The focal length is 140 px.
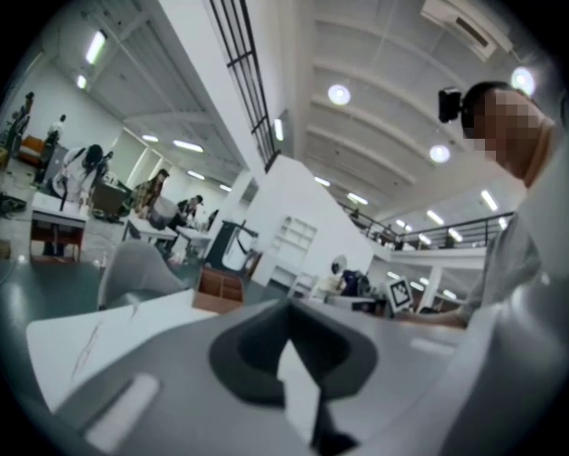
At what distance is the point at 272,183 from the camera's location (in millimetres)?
4036

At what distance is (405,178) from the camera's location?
4.773 metres

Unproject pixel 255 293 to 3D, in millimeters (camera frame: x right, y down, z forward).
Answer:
(-561, 1257, 2478)

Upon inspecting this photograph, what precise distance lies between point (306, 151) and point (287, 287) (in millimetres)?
6634

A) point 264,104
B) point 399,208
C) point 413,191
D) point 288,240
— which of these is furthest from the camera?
point 399,208

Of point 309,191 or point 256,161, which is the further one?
point 309,191

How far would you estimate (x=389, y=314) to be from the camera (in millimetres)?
206

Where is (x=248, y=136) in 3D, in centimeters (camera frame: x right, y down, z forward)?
(-70.7, -178.0, 239.1)

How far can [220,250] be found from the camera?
248.6 cm

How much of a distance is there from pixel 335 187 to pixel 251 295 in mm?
8098

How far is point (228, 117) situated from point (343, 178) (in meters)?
7.225

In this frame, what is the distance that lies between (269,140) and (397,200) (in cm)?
677.3

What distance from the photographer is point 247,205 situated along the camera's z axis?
21.225ft

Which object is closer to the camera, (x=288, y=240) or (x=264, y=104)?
(x=264, y=104)

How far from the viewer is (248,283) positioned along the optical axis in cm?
280.2

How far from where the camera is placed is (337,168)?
22.688 ft

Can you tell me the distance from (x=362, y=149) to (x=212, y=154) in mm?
5739

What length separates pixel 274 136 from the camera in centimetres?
585.0

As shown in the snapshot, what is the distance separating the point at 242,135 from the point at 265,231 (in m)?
2.377

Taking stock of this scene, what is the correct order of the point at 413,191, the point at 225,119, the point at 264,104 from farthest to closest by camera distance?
1. the point at 413,191
2. the point at 264,104
3. the point at 225,119

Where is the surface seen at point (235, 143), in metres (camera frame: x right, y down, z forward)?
(-0.893, -1.529, 2.238)

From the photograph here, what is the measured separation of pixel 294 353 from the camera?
0.410 m

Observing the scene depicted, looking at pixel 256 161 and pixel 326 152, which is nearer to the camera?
pixel 256 161
